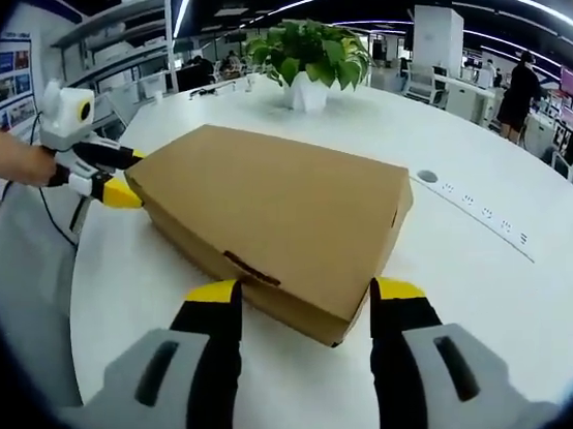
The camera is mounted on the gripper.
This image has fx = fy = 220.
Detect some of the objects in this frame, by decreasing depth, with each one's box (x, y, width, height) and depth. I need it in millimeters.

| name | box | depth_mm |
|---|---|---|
| white chair | [403, 63, 44, 46] | 2585 |
| green potted plant | [247, 20, 124, 92] | 523 |

